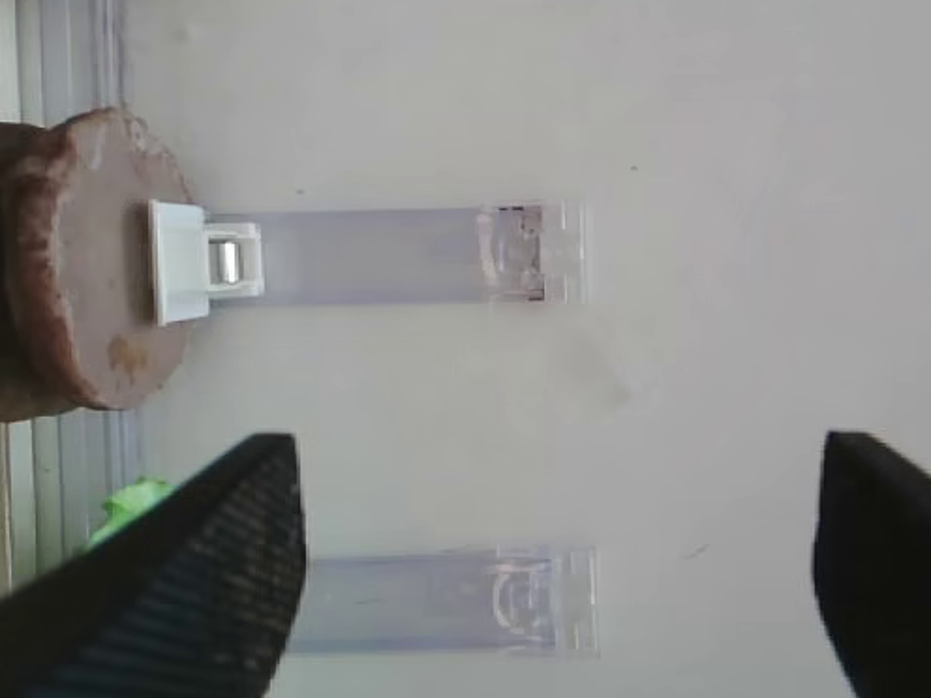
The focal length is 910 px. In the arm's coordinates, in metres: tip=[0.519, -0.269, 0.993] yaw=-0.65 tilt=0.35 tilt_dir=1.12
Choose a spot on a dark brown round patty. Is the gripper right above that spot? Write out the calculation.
Dark brown round patty: pixel (74, 197)
Spot straight below the gripper: (596, 355)
Gap right in the image: about -0.138 m
Gap up in the image: about 0.049 m
Image right, in the arm's axes = (cos(yaw), sin(yaw)) = (cos(-0.65), sin(-0.65)) = (0.796, -0.605)
Image up, in the arm's axes = (-sin(yaw), cos(yaw)) = (0.605, 0.796)
Move = gap right * image right + gap up * image up = -0.138 * (0.796, -0.605) + 0.049 * (0.605, 0.796) = (-0.080, 0.122) m
Target = tip + move = (0.519, -0.269) + (-0.080, 0.122) = (0.439, -0.147) m
Length of the move = sqrt((-0.080)^2 + 0.122^2) = 0.146 m
Lined up (within 0.02 m)? 0.146 >= 0.02, so no
